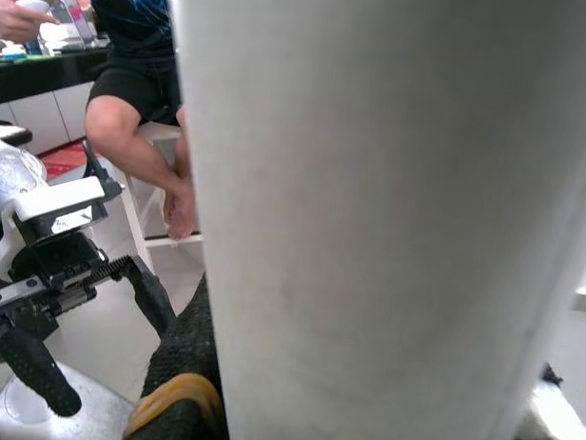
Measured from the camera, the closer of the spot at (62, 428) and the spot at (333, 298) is the spot at (333, 298).
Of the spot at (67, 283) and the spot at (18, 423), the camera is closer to the spot at (67, 283).
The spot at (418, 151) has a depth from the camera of 4.6 centimetres.
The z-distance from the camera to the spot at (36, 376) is 21.3 centimetres.
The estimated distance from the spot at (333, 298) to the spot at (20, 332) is 22.7 centimetres.
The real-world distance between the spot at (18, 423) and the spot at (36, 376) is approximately 17.0 centimetres.
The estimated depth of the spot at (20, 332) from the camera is 21.2 centimetres.
